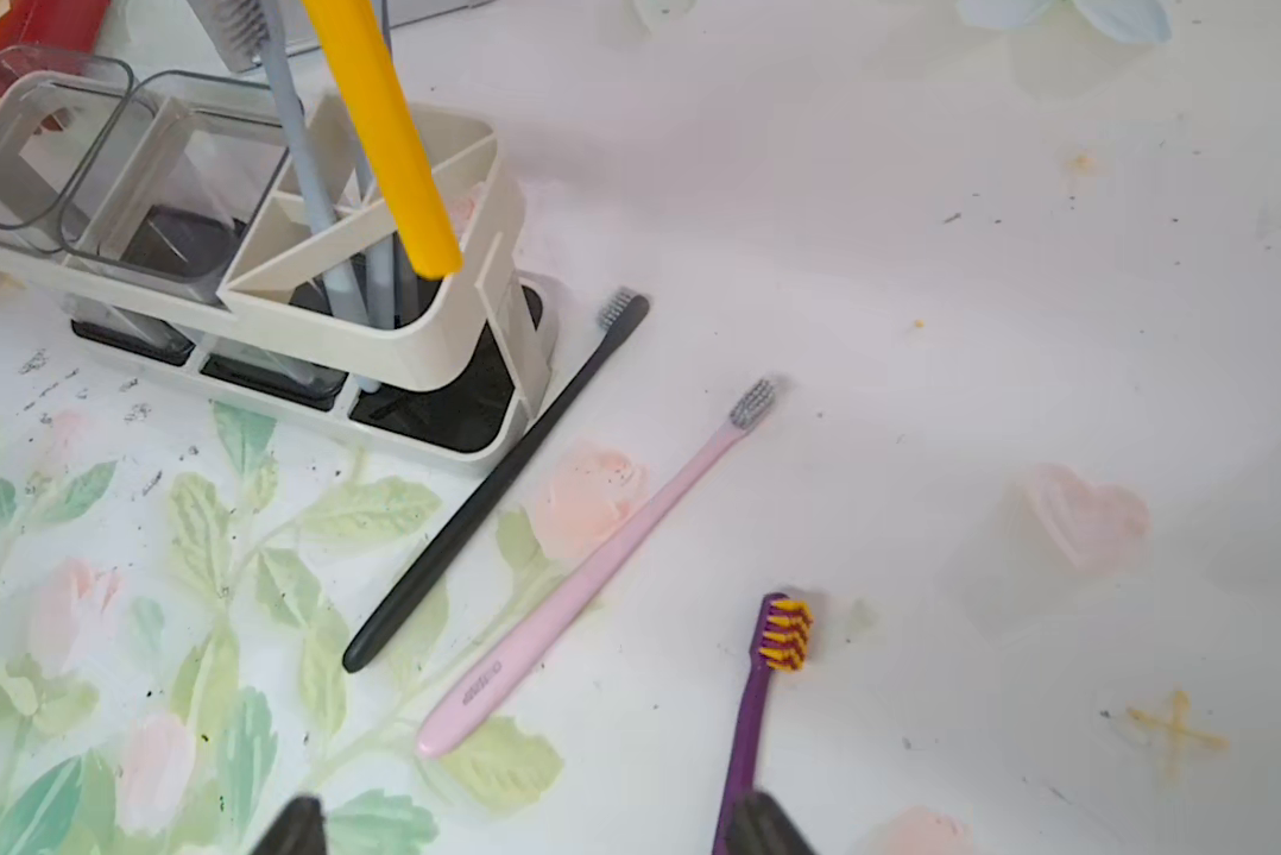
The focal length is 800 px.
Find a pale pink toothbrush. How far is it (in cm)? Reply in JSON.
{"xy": [517, 653], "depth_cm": 29.6}
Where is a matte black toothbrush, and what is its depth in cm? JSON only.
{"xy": [629, 306], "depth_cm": 34.7}
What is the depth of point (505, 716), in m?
0.29
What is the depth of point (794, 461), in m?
0.31
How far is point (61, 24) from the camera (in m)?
0.47
